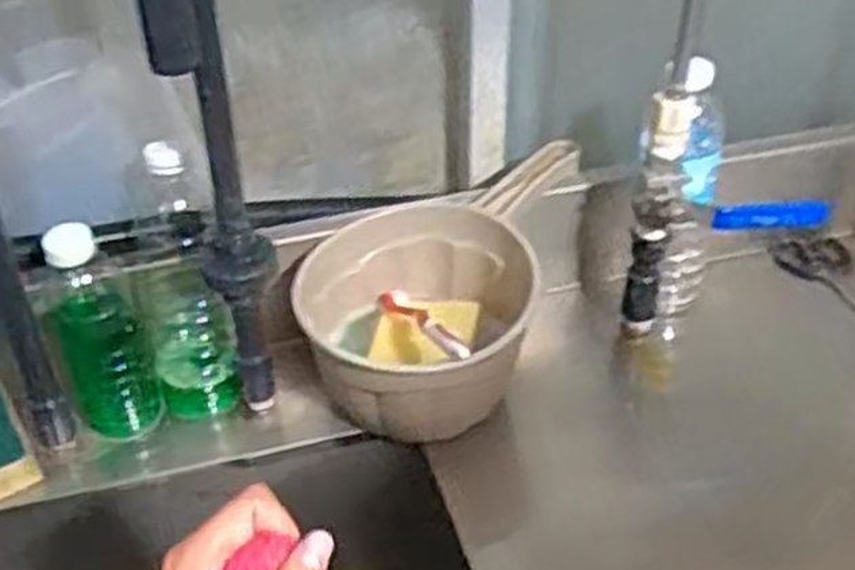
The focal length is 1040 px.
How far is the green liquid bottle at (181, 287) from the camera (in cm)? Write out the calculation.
Endpoints: (146, 143), (213, 418)
Real size ≈ 20.6 cm
Apparent size = √((213 − 146)² + (418 − 143)²) = 283 px
Distance from the camera = focal length × real size / apparent size = 1040 × 20.6 / 283 = 75.7 cm
